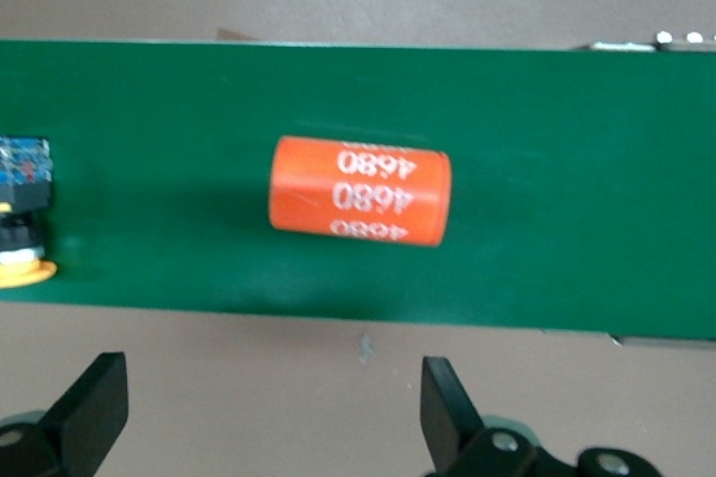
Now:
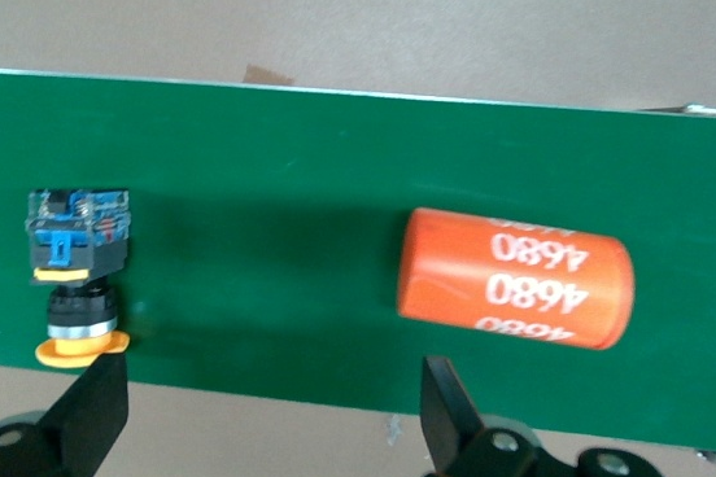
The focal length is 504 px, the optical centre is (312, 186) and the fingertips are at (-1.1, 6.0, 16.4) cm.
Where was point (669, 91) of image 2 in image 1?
[590, 33]
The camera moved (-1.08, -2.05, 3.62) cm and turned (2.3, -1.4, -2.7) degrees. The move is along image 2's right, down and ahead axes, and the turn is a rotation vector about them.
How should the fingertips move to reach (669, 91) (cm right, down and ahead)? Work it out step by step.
In image 1: (590, 33)
Lens distortion: small
With the camera's turn undone = (590, 33) rotated by (-2.3, 1.4, 2.7) degrees = (610, 66)
Disparity in x = 610 − 669 = -59 px
Pixels from centre = 610 − 312 = 298 px
Depth = (focal length × move right − pixels from centre × move ahead) ÷ disparity = (504 × (-1.08) − 298 × 3.62) ÷ (-59) = (-544.32 − 1078.76) ÷ (-59) = -1623.08 ÷ (-59) = 27.5 cm
Right of the camera ≈ 19.8 cm
Down from the camera ≈ -5.3 cm
From the fingertips = (right, down, depth) − fingertips = (19.8, -5.3, 27.5) − (-1.1, 6.0, 16.4) = (20.9, -11.3, 11.1) cm
Is that point where the fingertips would close? no
